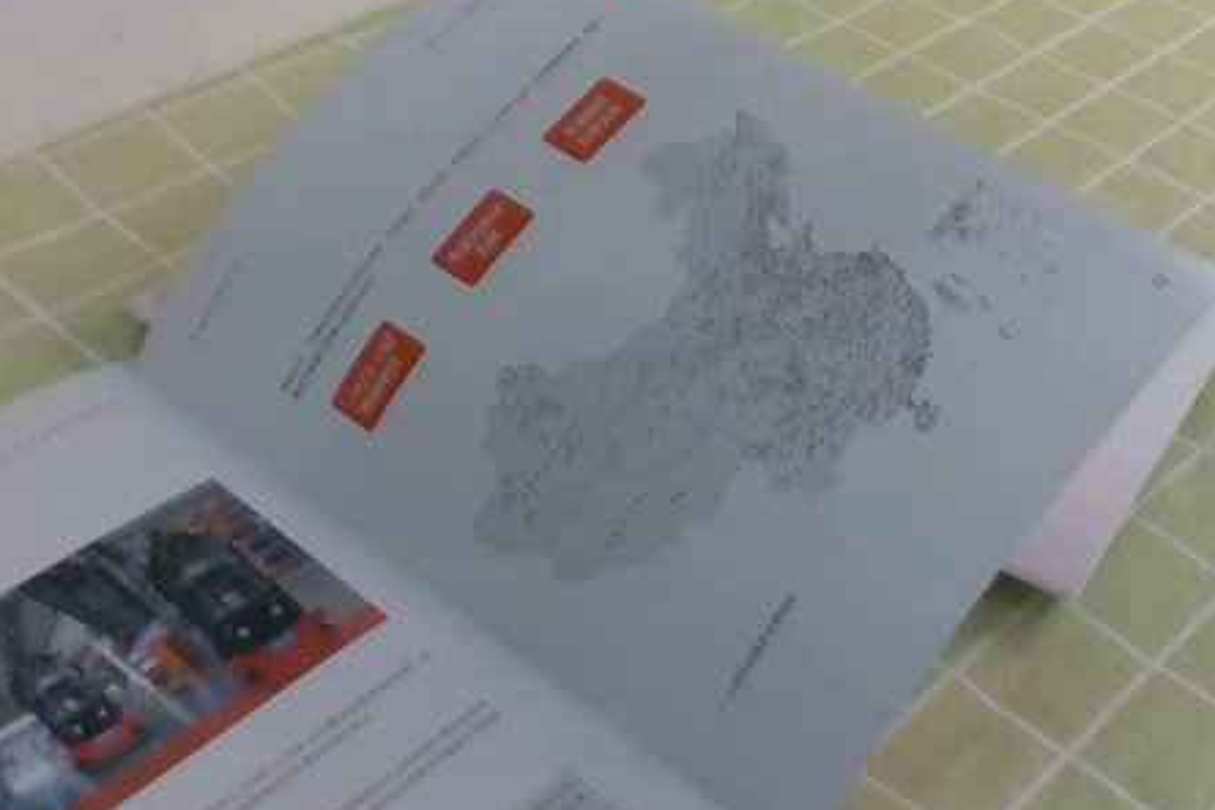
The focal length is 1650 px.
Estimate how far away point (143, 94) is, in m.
0.675
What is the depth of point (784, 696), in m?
0.444
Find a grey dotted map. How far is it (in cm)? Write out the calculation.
Pixel: (786, 346)
Endpoints: (490, 419), (888, 257)
Size in the image = √((888 - 490)² + (419 - 257)²) = 430 px
True size ≈ 12.9 cm
Depth = focal length × true size / size in the image = 1650 × 12.9 / 430 = 49.5 cm
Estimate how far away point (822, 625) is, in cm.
44.8
